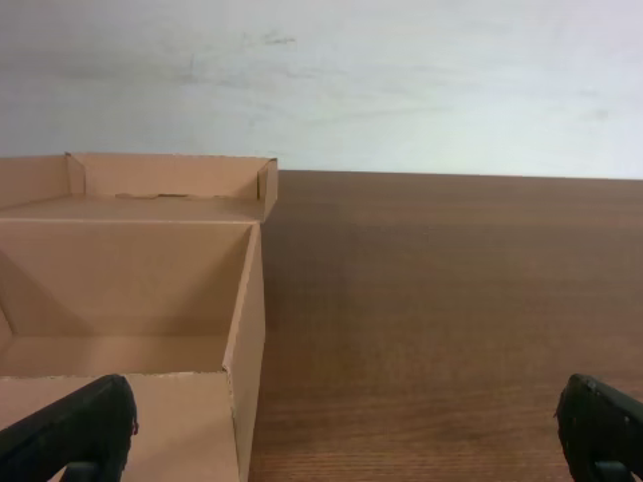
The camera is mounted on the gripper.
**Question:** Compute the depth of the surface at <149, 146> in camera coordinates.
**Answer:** 62.0 centimeters

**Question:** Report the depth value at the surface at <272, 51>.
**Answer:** 55.2 centimeters

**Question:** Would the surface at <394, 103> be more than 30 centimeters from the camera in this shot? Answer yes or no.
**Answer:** Yes

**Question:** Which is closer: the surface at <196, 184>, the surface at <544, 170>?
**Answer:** The surface at <196, 184>

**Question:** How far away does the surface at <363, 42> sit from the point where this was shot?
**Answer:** 54.3 centimeters

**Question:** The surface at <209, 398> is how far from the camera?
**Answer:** 18.6 centimeters

